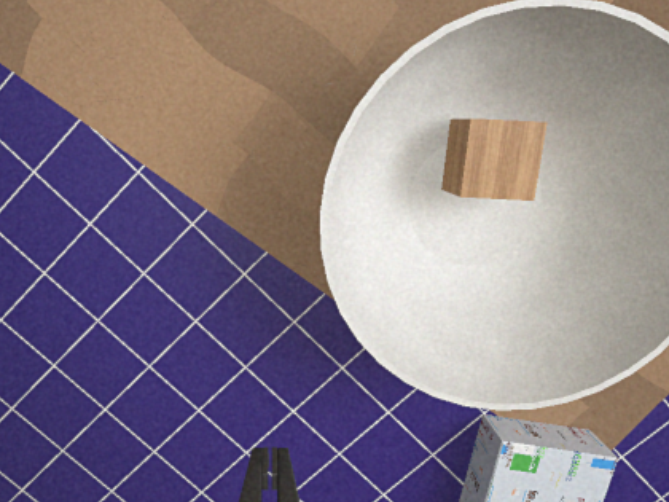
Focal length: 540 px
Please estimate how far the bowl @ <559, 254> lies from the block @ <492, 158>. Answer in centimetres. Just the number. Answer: 7.5
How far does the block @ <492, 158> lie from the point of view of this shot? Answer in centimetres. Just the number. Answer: 25.4
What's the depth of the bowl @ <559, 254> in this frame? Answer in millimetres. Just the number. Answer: 295
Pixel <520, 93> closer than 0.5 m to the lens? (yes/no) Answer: Yes
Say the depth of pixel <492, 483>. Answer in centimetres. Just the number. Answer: 30.2
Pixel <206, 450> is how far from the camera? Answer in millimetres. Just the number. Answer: 314
